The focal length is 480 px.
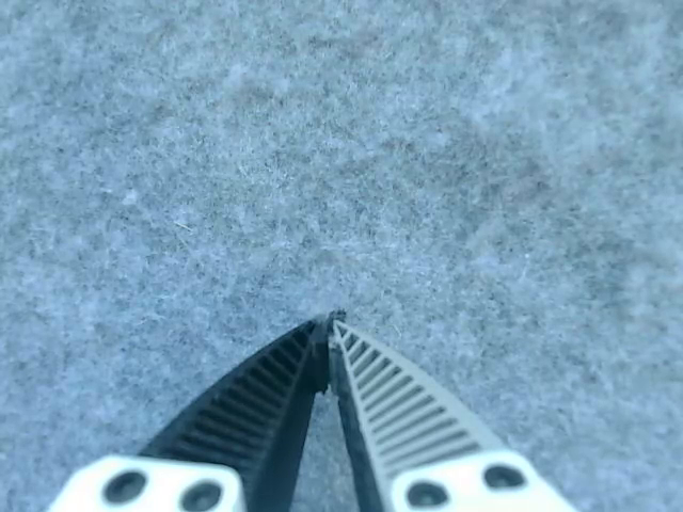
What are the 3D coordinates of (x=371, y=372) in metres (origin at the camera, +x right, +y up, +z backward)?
(0.007, -0.025, -0.102)

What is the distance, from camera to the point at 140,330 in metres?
0.144

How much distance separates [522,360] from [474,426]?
0.164ft

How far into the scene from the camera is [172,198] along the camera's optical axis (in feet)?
0.479

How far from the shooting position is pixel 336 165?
0.138m

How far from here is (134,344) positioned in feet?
0.473

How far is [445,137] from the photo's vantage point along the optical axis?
5.28 inches

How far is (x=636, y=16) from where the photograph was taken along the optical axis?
0.424ft

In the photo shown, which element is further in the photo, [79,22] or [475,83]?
[79,22]

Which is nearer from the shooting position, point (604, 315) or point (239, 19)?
point (604, 315)

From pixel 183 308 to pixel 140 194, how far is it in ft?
0.124

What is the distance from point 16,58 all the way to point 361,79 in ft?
0.383

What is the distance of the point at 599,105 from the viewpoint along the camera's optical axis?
129 mm

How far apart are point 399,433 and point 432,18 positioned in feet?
0.370

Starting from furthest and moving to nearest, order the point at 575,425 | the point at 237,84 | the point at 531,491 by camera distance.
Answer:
the point at 237,84
the point at 575,425
the point at 531,491

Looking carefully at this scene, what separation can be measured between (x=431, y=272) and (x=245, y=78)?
0.080 m

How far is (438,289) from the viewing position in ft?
0.432

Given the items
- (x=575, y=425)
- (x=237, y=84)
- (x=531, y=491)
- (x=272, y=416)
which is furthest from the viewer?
(x=237, y=84)

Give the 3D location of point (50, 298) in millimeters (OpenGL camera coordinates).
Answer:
(-90, -13, -150)

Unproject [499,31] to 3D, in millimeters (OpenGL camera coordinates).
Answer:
(44, 62, -134)

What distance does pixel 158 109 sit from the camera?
15.0 cm
